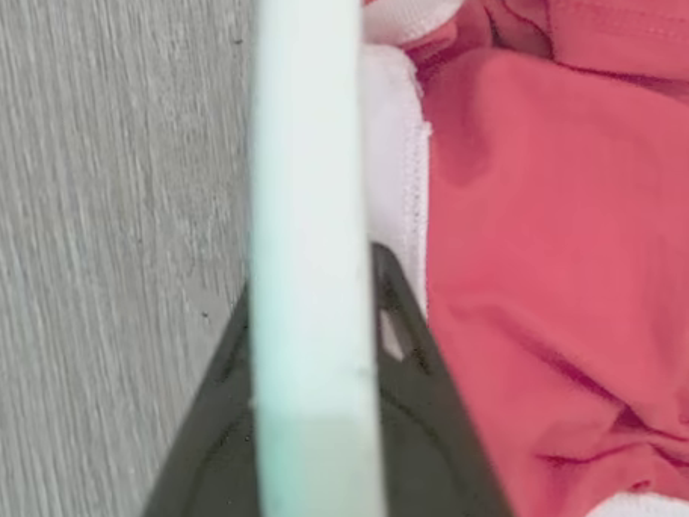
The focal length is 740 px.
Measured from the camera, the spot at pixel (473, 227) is 17 centimetres away.
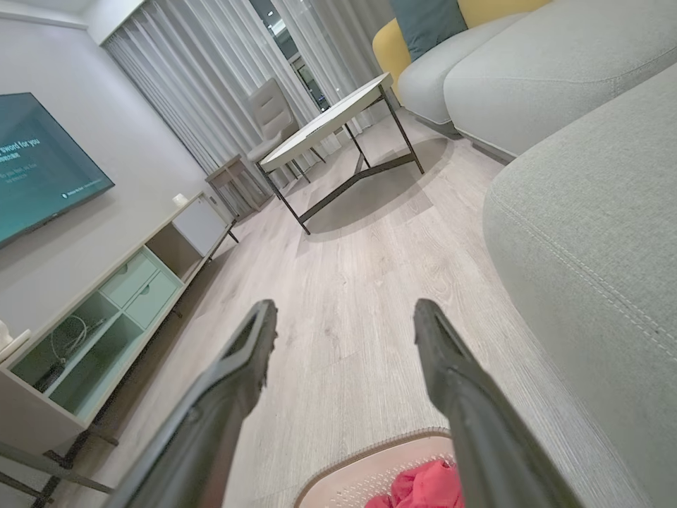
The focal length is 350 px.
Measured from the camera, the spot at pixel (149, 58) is 379 centimetres away.
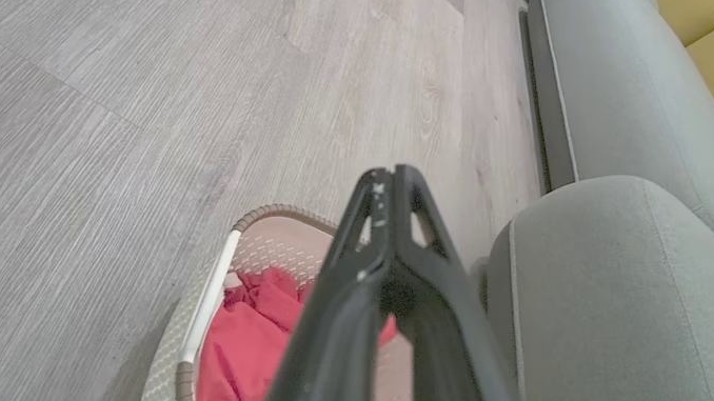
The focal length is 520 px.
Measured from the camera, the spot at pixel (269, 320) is 56 centimetres away.
